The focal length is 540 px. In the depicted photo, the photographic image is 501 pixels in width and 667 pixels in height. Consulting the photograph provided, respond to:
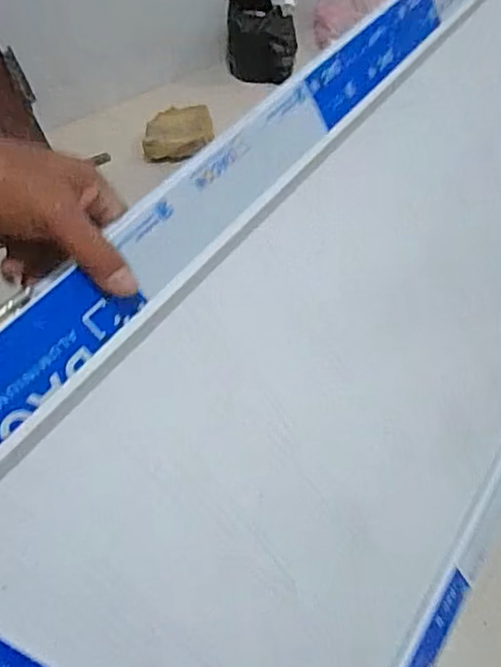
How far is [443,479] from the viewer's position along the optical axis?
2.202 feet

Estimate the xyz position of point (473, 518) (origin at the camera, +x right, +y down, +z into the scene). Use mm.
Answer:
(291, 242, 660)

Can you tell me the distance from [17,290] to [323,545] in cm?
38.5

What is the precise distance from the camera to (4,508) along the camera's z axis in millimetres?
368

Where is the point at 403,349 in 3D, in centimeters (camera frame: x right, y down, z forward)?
(20.8, 2.6, 70.9)

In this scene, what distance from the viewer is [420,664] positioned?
587mm

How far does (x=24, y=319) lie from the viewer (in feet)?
1.173

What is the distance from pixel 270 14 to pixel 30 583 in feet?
4.877

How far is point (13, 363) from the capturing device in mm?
352

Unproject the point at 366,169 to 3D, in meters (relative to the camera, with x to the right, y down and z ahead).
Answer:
(0.148, -0.196, 0.673)

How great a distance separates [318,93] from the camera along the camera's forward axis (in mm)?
511

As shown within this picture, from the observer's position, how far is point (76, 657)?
37.5 centimetres

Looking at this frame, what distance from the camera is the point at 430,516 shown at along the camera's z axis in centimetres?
64.9

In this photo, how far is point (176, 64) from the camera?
4.964 feet

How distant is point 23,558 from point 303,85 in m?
0.442

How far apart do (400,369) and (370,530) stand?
0.694ft

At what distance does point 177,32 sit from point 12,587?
1411 mm
